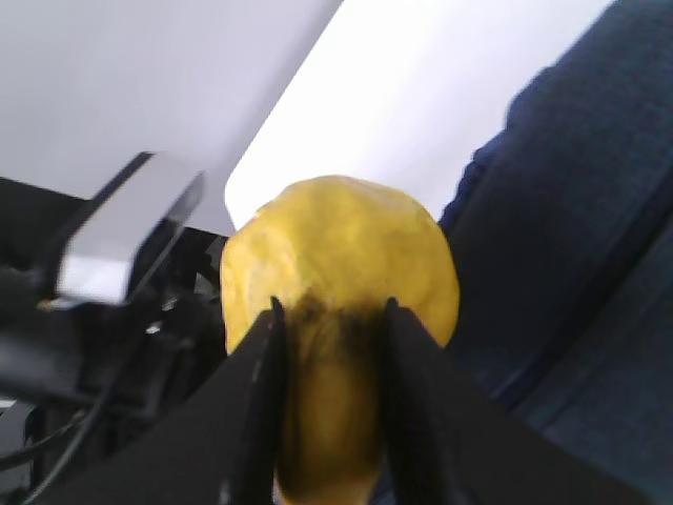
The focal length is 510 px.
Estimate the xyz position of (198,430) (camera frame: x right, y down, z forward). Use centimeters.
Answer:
(-2.0, 2.7, 7.2)

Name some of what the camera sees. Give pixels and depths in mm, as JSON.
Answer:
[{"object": "pear", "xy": [337, 253], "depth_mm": 116}]

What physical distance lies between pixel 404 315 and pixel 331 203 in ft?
0.106

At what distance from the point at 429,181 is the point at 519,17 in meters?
0.147

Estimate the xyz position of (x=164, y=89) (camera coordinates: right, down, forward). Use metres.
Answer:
(-0.198, -0.163, 0.588)

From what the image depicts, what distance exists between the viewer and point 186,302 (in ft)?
0.805

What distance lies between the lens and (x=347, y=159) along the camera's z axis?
529 millimetres

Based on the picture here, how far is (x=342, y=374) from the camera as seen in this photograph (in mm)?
106

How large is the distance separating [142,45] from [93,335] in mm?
416

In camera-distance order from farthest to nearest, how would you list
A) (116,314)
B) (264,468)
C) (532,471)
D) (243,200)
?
(243,200)
(116,314)
(264,468)
(532,471)

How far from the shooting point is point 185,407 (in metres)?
0.079

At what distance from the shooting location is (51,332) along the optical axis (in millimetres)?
218

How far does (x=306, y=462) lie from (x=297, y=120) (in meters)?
0.548

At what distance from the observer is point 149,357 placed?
0.740 ft

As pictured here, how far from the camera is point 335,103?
1.867 feet

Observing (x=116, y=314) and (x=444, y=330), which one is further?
(x=116, y=314)

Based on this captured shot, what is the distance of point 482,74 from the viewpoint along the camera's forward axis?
1.407 feet
